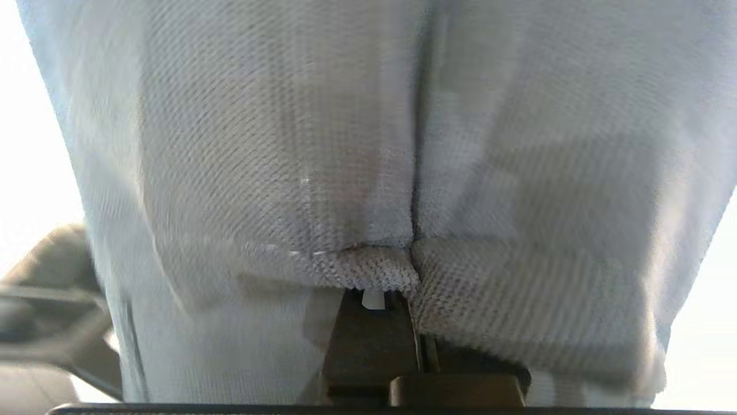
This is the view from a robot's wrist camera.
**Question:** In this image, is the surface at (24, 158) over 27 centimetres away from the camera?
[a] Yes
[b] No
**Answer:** a

